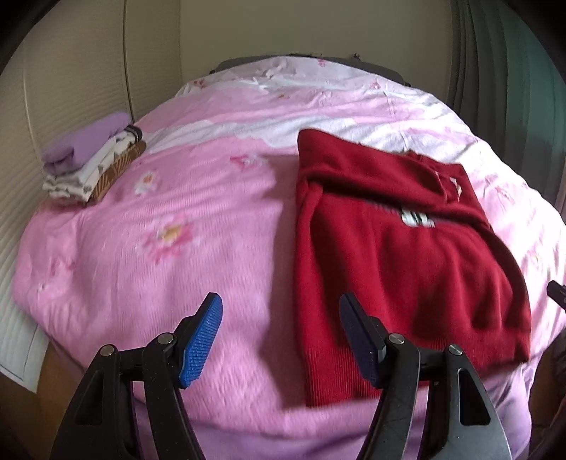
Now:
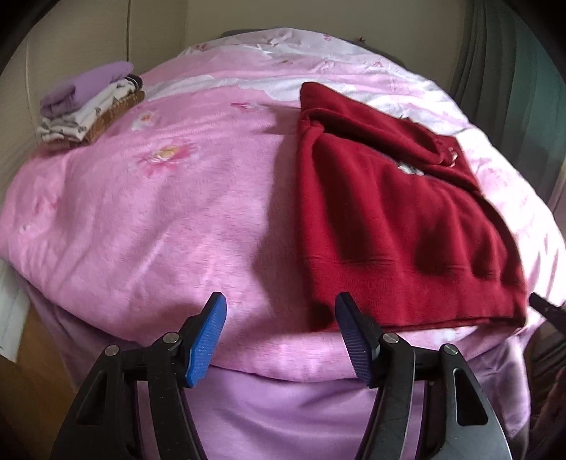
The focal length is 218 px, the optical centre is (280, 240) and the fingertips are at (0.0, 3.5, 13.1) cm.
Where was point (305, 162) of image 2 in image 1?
[302, 247]
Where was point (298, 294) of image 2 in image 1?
[298, 378]
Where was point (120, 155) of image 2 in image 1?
[127, 233]
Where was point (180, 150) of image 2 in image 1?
[183, 231]
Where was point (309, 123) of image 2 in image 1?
[307, 188]
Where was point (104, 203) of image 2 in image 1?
[118, 287]
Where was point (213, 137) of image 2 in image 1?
[213, 210]
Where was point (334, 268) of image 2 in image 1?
[330, 358]
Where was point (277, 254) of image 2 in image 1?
[279, 343]
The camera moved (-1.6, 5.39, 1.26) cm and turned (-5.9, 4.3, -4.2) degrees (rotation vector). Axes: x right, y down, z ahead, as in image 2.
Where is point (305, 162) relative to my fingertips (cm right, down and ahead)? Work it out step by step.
In image 1: (302, 247)
Lens distortion: small
Without the rotation = (302, 247) rotated by (5.9, -4.3, 4.2) degrees = (286, 226)
Shift in y = 226 - 162 = 64 px
Pixels from centre = 226 - 240 = -14 px
Depth = (focal length * move down - pixels from centre * move ahead) / shift = (218 * 5.39 - (-14) * 1.26) / 64 = (1175.02 - (-17.64)) / 64 = 1192.66 / 64 = 18.6 cm
Right of the camera: about 2.3 cm
Down from the camera: about -6.9 cm
From the fingertips = (right, down, depth) - fingertips = (2.3, -6.9, 18.6) - (0.0, 3.5, 13.1) = (2.3, -10.4, 5.5) cm
Would closing now pinch that exact spot? no
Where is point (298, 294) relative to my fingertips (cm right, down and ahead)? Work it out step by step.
In image 1: (298, 378)
Lens distortion: too large to triangulate
Depth: about 13.8 cm
Right of the camera = (x - centre x) * depth / focal length = (298 - 280) * 13.8 / 218 = 1.1 cm
Down from the camera = (y - centre y) * depth / focal length = (294 - 240) * 13.8 / 218 = 3.4 cm
From the fingertips = (right, down, depth) - fingertips = (1.1, 3.4, 13.8) - (0.0, 3.5, 13.1) = (1.1, -0.1, 0.7) cm
Would closing now pinch that exact spot? maybe
